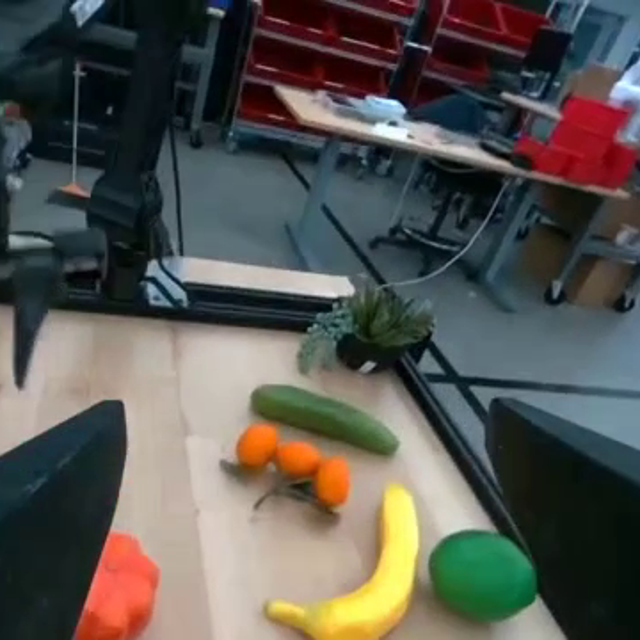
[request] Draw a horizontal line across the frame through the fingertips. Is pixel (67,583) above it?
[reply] No.
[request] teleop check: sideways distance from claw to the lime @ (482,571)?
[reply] Right by 17.0 centimetres.
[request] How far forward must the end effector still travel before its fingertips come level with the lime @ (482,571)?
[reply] Around 25.3 centimetres.
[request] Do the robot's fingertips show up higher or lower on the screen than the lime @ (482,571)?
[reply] Higher.
